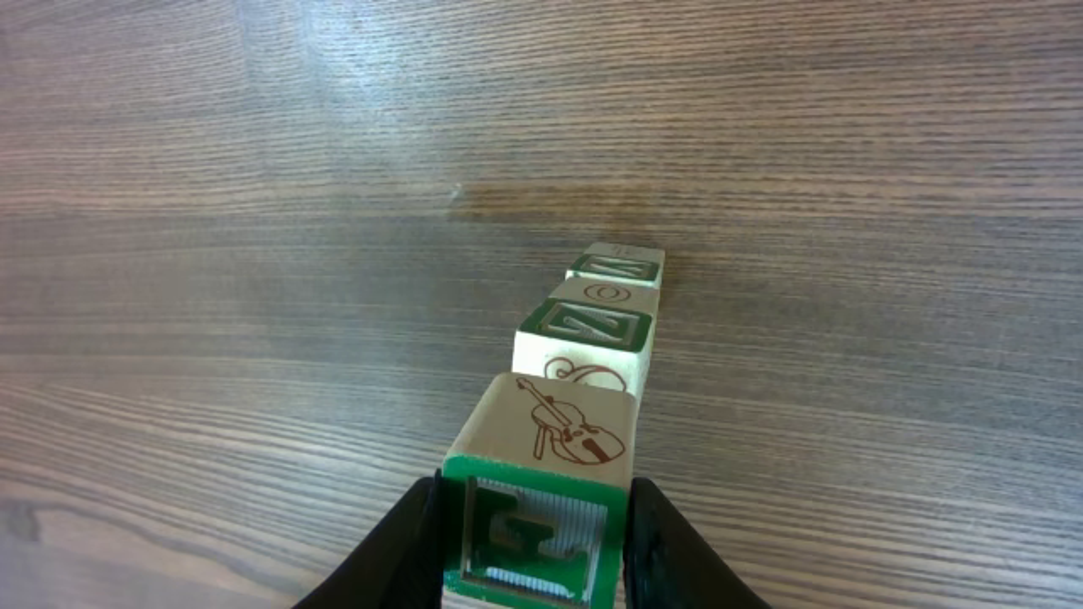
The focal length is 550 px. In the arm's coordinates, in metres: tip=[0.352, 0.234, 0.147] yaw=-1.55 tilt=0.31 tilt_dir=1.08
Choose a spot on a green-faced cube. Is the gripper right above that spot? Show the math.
Green-faced cube: pixel (538, 455)
Where the gripper would land: (535, 504)
Offset right in the image ≈ 0.001 m
Offset up in the image ≈ 0.012 m
Image right, in the arm's axes = (cos(yaw), sin(yaw)) = (cos(-1.55), sin(-1.55)) = (0.021, -1.000)
Image up, in the arm's axes = (-sin(yaw), cos(yaw)) = (1.000, 0.021)
Move = offset right * image right + offset up * image up = 0.001 * (0.021, -1.000) + 0.012 * (1.000, 0.021) = (0.012, -0.001) m
Goal = tip + move = (0.352, 0.234) + (0.012, -0.001) = (0.364, 0.233) m
Length of the move = sqrt(0.012^2 + (-0.001)^2) = 0.012 m
Lined up (within 0.02 m)? 0.012 < 0.02, so yes
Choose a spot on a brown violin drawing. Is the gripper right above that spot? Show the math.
Brown violin drawing: pixel (584, 442)
Where the gripper would land: (535, 504)
Offset right in the image ≈ 0.007 m
Offset up in the image ≈ 0.012 m
Image right, in the arm's axes = (cos(yaw), sin(yaw)) = (cos(-1.55), sin(-1.55)) = (0.021, -1.000)
Image up, in the arm's axes = (-sin(yaw), cos(yaw)) = (1.000, 0.021)
Move = offset right * image right + offset up * image up = 0.007 * (0.021, -1.000) + 0.012 * (1.000, 0.021) = (0.012, -0.007) m
Goal = tip + move = (0.352, 0.234) + (0.012, -0.007) = (0.364, 0.227) m
Length of the move = sqrt(0.012^2 + (-0.007)^2) = 0.014 m
Lined up (within 0.02 m)? 0.014 < 0.02, so yes
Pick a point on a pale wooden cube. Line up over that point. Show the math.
Pale wooden cube: pixel (584, 337)
Where the gripper would land: (535, 504)
Offset right in the image ≈ -0.001 m
Offset up in the image ≈ 0.016 m
Image right, in the arm's axes = (cos(yaw), sin(yaw)) = (cos(-1.55), sin(-1.55)) = (0.021, -1.000)
Image up, in the arm's axes = (-sin(yaw), cos(yaw)) = (1.000, 0.021)
Move = offset right * image right + offset up * image up = -0.001 * (0.021, -1.000) + 0.016 * (1.000, 0.021) = (0.016, 0.001) m
Goal = tip + move = (0.352, 0.234) + (0.016, 0.001) = (0.368, 0.235) m
Length of the move = sqrt(0.016^2 + 0.001^2) = 0.016 m
Lined up before moving (within 0.02 m)? 0.016 < 0.02, so yes
